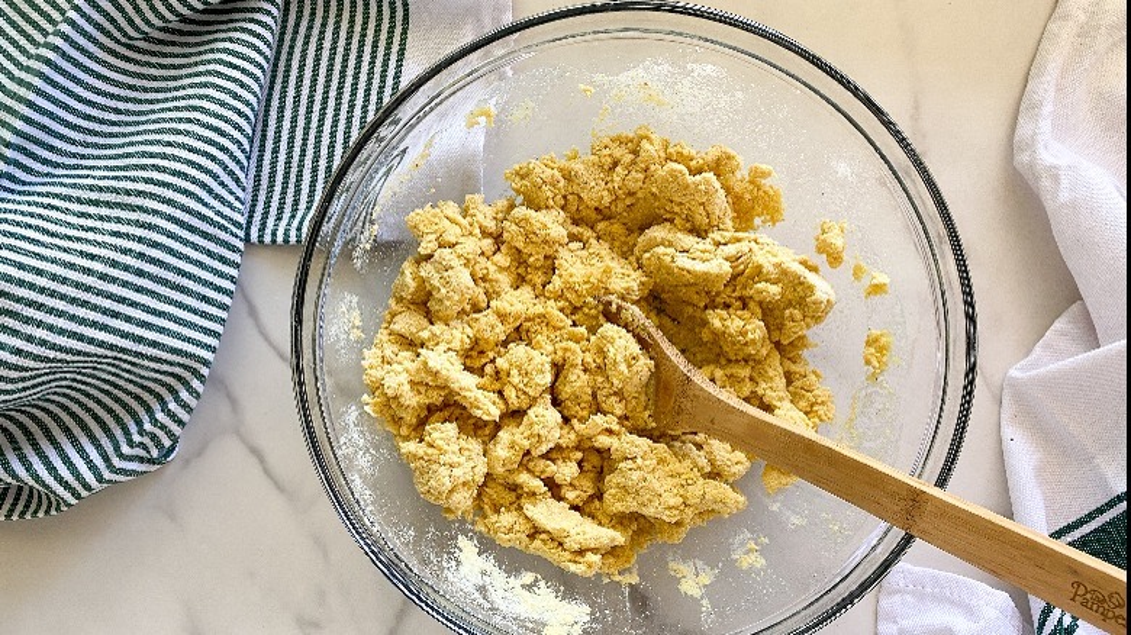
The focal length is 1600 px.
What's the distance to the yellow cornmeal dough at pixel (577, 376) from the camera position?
64.9 centimeters.
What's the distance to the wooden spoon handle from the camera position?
57.8 centimeters.
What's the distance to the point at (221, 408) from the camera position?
71.2 centimeters.
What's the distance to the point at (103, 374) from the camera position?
68.0 centimeters.
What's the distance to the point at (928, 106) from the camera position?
72.2 centimeters.
